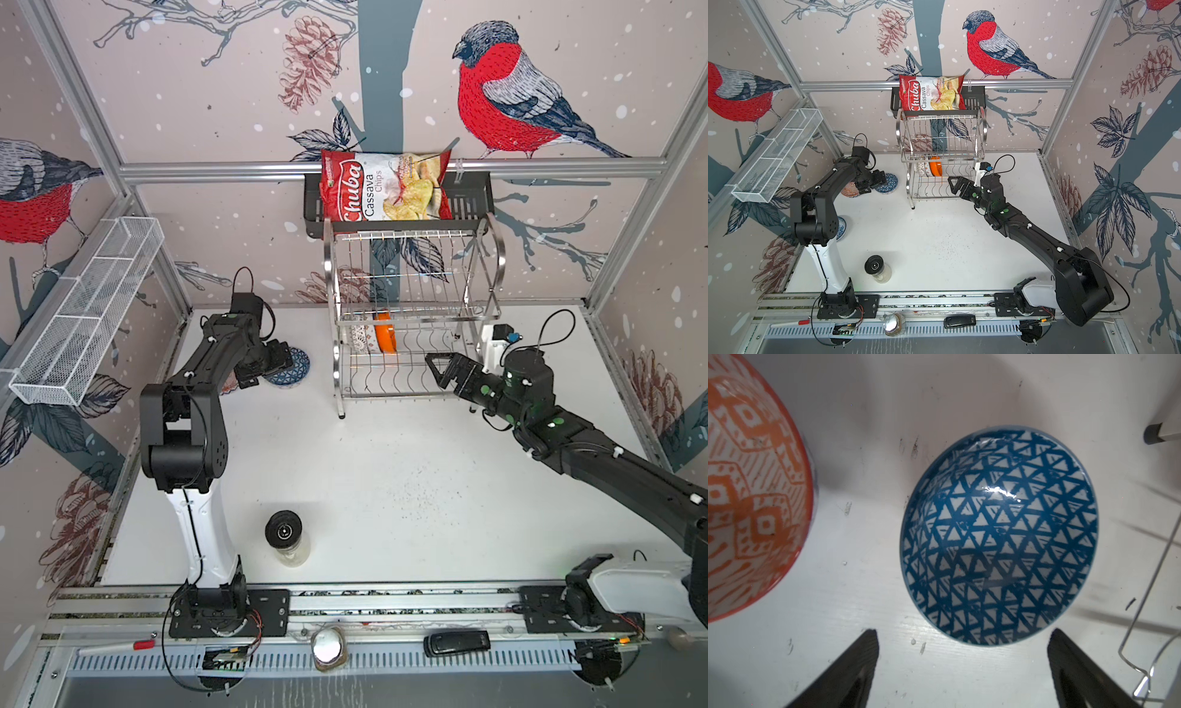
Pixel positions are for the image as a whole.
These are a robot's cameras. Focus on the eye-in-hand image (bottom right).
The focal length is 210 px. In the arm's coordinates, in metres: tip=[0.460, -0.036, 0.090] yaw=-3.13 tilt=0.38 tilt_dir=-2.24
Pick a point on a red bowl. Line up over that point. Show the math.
Red bowl: pixel (728, 495)
Spot straight below the gripper: (947, 601)
Offset right in the picture ≈ -0.122 m
Offset up in the picture ≈ 0.060 m
Picture right, in the arm's axes = (cos(yaw), sin(yaw)) = (cos(-3.13), sin(-3.13)) = (-1.000, -0.012)
Picture up, in the arm's axes = (-sin(yaw), cos(yaw)) = (0.012, -1.000)
Move = offset right × picture right + offset up × picture up = -0.122 × (-1.000, -0.012) + 0.060 × (0.012, -1.000) = (0.123, -0.059) m
Goal = tip + move = (0.460, -0.036) + (0.123, -0.059) = (0.583, -0.095) m
Distance to move = √(0.123² + (-0.059)²) = 0.136 m
Already lined up (within 0.02 m)? 0.136 ≥ 0.02, so no
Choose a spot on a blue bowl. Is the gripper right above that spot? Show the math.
Blue bowl: pixel (999, 539)
Spot straight below the gripper: (947, 601)
Offset right in the picture ≈ 0.047 m
Offset up in the picture ≈ 0.026 m
Picture right, in the arm's axes = (cos(yaw), sin(yaw)) = (cos(-3.13), sin(-3.13)) = (-1.000, -0.012)
Picture up, in the arm's axes = (-sin(yaw), cos(yaw)) = (0.012, -1.000)
Move = offset right × picture right + offset up × picture up = 0.047 × (-1.000, -0.012) + 0.026 × (0.012, -1.000) = (-0.047, -0.027) m
Goal = tip + move = (0.460, -0.036) + (-0.047, -0.027) = (0.413, -0.063) m
Distance to move = √((-0.047)² + (-0.027)²) = 0.054 m
Lined up (within 0.02 m)? 0.054 ≥ 0.02, so no
